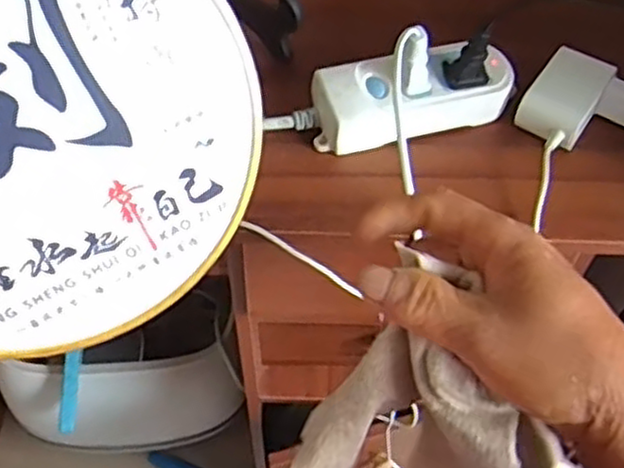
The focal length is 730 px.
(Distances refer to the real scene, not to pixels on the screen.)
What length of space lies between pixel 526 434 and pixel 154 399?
66.5 cm

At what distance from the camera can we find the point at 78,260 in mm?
317

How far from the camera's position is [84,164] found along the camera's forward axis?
30.0 centimetres

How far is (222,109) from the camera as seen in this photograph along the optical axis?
311 mm

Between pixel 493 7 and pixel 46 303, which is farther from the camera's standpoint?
pixel 493 7

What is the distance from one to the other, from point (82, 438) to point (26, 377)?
0.327ft

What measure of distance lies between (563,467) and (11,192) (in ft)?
0.941

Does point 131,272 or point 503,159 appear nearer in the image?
point 131,272

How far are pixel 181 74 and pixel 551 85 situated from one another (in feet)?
0.885

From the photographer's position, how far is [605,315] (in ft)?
0.935

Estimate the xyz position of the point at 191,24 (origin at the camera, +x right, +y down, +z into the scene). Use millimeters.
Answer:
(-49, -85, 294)

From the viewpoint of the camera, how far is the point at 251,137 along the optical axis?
32.1cm

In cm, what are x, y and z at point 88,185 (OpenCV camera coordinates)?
(-9.3, -2.0, 30.4)

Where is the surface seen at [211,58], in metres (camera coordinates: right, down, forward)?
(-0.042, -0.073, 0.301)

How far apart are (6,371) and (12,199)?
66.9 cm

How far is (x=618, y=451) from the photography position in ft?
0.890

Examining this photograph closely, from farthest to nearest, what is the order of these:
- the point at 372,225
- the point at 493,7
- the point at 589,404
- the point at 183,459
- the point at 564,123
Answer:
the point at 183,459
the point at 493,7
the point at 564,123
the point at 372,225
the point at 589,404

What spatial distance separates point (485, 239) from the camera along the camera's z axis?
0.305 metres

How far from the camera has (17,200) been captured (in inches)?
11.70

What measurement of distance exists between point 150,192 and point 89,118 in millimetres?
41

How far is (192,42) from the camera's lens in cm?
29.6

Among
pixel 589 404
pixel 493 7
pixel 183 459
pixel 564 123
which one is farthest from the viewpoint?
pixel 183 459

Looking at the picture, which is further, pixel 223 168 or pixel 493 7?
pixel 493 7
